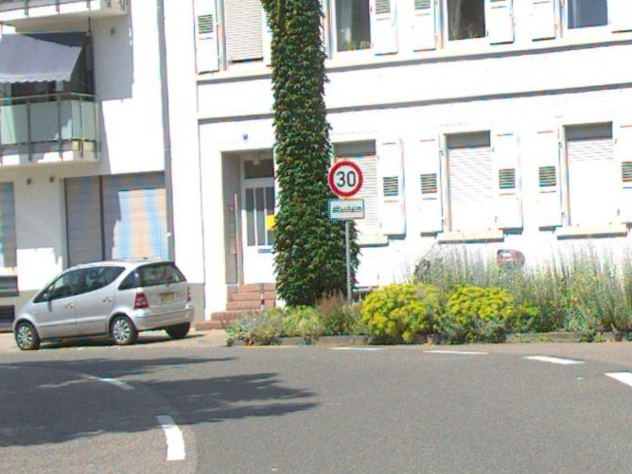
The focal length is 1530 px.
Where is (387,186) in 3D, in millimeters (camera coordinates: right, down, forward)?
(1462, -972, 31423)

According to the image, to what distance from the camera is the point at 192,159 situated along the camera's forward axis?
33680 mm

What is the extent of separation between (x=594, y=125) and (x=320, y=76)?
5952 mm

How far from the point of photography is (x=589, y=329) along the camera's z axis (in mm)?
21702

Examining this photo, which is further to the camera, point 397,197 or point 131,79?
point 131,79

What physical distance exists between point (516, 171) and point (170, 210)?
8078 millimetres

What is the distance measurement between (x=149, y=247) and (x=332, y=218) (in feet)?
33.0

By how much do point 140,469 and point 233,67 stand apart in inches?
934

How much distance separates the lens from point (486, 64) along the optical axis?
30.4 m

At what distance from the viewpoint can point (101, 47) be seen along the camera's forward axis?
34852 mm

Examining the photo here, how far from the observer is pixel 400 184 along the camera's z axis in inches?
1231

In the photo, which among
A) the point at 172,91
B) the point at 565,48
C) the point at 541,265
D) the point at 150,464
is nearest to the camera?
the point at 150,464

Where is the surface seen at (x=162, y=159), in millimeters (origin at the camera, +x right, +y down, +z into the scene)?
(-3315, -1623, 34092)

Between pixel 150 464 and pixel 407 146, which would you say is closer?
pixel 150 464

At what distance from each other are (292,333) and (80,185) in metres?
11.2

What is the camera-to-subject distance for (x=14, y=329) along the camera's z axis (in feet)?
119

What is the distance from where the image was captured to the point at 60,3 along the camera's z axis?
3412 centimetres

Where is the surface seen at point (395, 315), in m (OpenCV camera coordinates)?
(1.23, 1.16, 23.62)

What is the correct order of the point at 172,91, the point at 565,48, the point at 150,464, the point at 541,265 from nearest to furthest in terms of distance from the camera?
1. the point at 150,464
2. the point at 541,265
3. the point at 565,48
4. the point at 172,91

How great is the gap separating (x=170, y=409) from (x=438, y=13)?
18.0 metres

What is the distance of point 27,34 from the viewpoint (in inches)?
1414

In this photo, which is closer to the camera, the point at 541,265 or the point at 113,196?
the point at 541,265

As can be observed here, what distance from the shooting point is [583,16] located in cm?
3212
